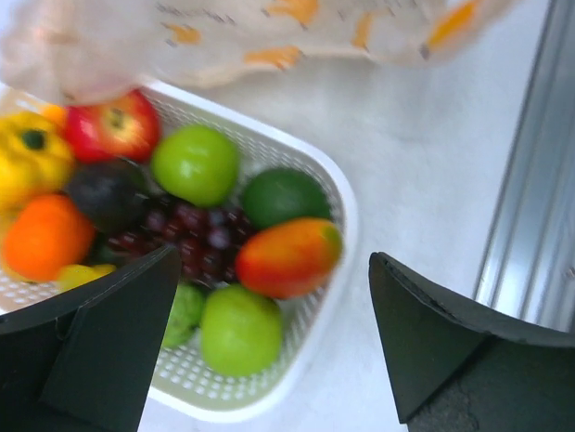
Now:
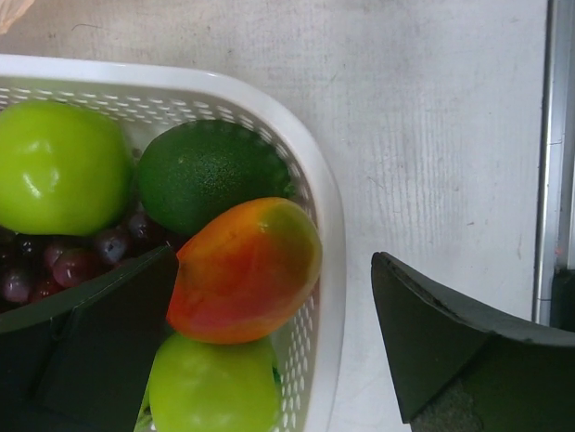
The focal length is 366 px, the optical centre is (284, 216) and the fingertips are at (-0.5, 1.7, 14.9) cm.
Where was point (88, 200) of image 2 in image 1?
[215, 186]
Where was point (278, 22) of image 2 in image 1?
[349, 131]
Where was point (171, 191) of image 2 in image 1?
[264, 198]
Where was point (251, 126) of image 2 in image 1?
[320, 181]
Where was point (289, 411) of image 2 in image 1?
[283, 356]
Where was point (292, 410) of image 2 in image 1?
[284, 356]
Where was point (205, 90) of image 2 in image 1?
[304, 152]
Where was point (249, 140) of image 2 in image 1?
[316, 188]
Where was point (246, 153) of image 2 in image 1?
[312, 194]
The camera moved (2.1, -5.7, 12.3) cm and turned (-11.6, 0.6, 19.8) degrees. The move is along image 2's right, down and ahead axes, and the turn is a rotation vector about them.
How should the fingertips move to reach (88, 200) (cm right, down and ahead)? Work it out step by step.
Same point in image 1: (215, 186)
Lens distortion: small
With the camera's turn undone = (215, 186) rotated by (11.6, -0.6, -19.8) degrees = (190, 138)
Disparity in x = 190 - 88 = 102 px
Pixels from centre = 190 - 284 = -94 px
Depth = (focal length * move right - pixels from centre * move ahead) / disparity = (366 * 2.1 - (-94) * 12.3) / 102 = (768.6 - (-1156.2)) / 102 = 1924.8 / 102 = 18.9 cm
Right of the camera = (x - centre x) * depth / focal length = (88 - 284) * 18.9 / 366 = -10.1 cm
Down from the camera = (y - centre y) * depth / focal length = (200 - 216) * 18.9 / 366 = -0.8 cm
Offset = (right, down, depth) - fingertips = (-10.1, -0.8, 18.9) - (-0.5, 1.7, 14.9) = (-9.6, -2.5, 4.0) cm
Between the fingers? no
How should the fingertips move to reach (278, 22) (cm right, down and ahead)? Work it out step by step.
Same point in image 1: (349, 131)
Lens distortion: small
With the camera's turn undone = (349, 131) rotated by (11.6, -0.6, -19.8) degrees = (302, 31)
Disparity in x = 302 - 278 = 24 px
Pixels from centre = 302 - 284 = 18 px
Depth = (focal length * move right - pixels from centre * move ahead) / disparity = (366 * 2.1 - 18 * 12.3) / 24 = (768.6 - 221.4) / 24 = 547.2 / 24 = 22.8 cm
Right of the camera = (x - centre x) * depth / focal length = (278 - 284) * 22.8 / 366 = -0.4 cm
Down from the camera = (y - centre y) * depth / focal length = (22 - 216) * 22.8 / 366 = -12.1 cm
Offset = (right, down, depth) - fingertips = (-0.4, -12.1, 22.8) - (-0.5, 1.7, 14.9) = (0.1, -13.8, 7.9) cm
Between the fingers? no
